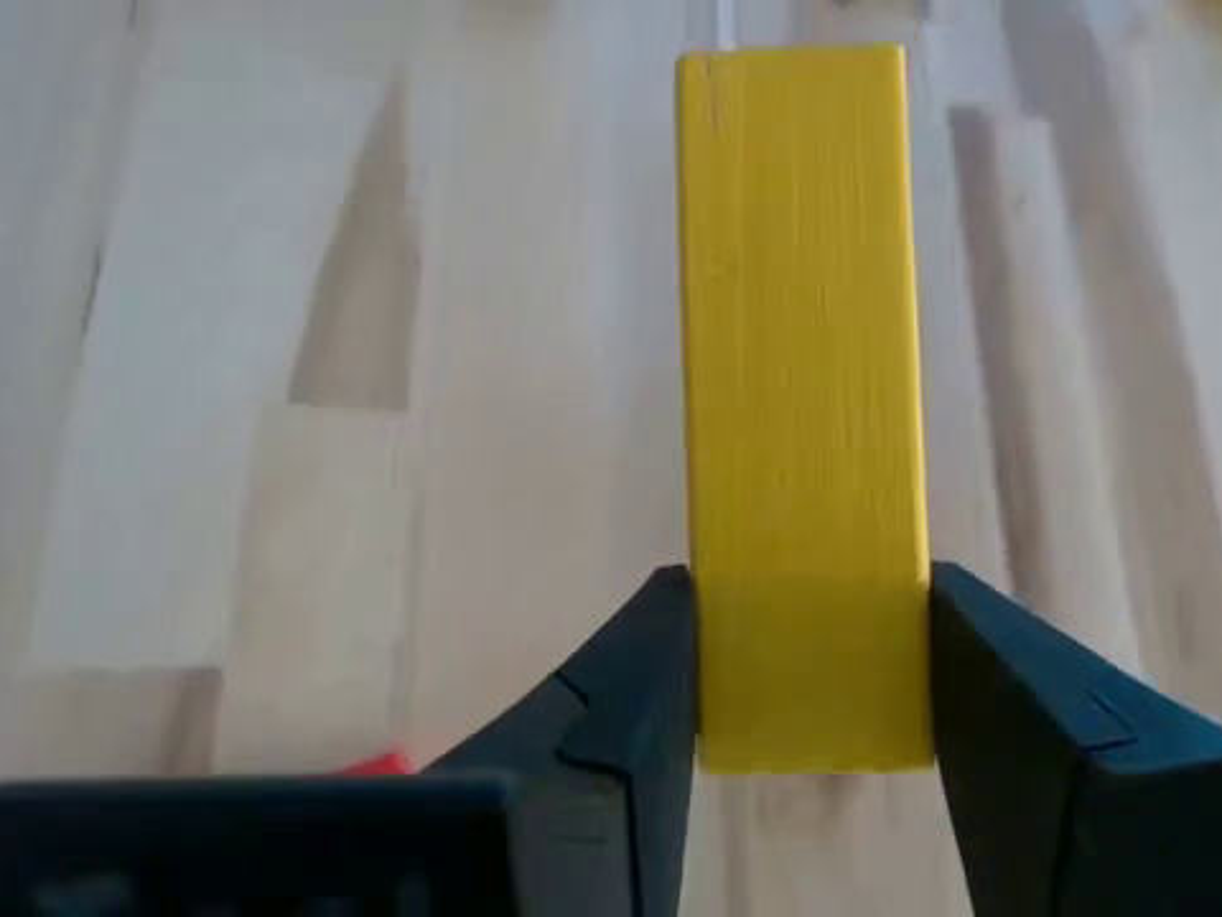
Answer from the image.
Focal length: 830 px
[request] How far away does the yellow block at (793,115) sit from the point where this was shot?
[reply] 10.4 cm
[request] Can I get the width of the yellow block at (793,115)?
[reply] 2.8 cm
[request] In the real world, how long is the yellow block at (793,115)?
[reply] 9.0 cm
